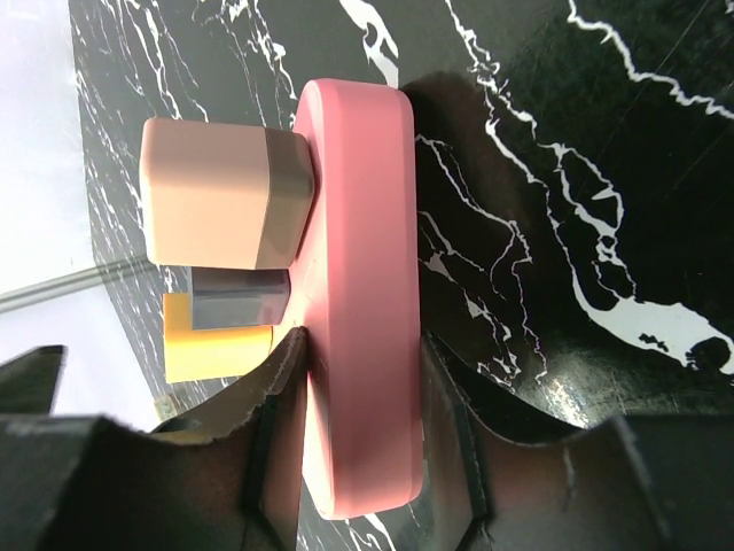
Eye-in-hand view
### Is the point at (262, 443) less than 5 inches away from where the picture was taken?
Yes

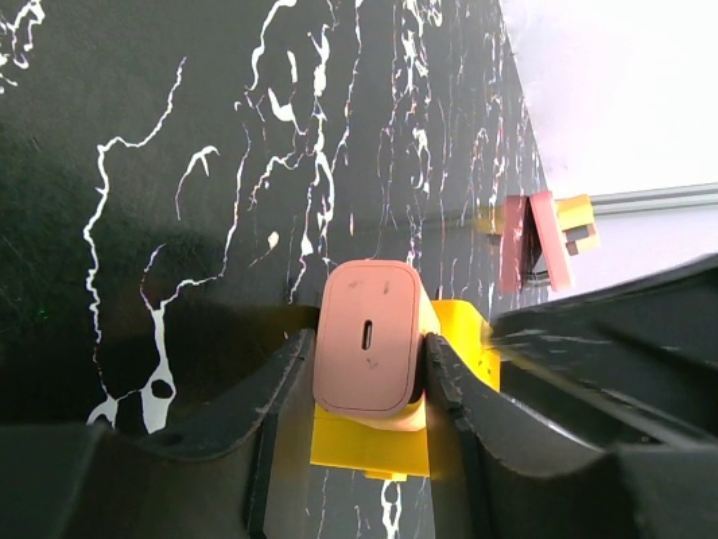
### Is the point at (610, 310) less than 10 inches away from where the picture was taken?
Yes

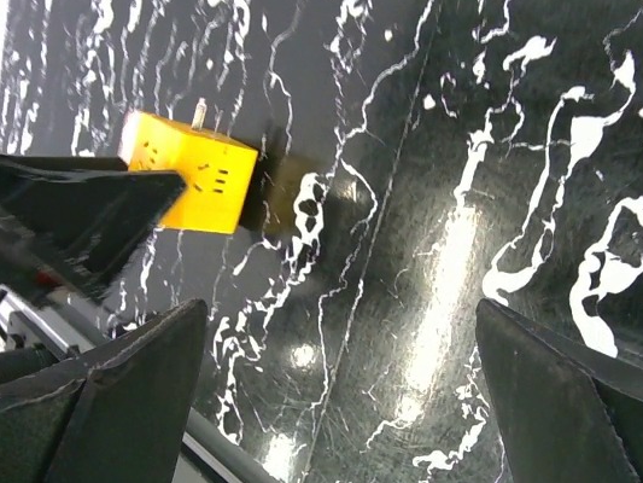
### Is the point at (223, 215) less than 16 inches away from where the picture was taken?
Yes

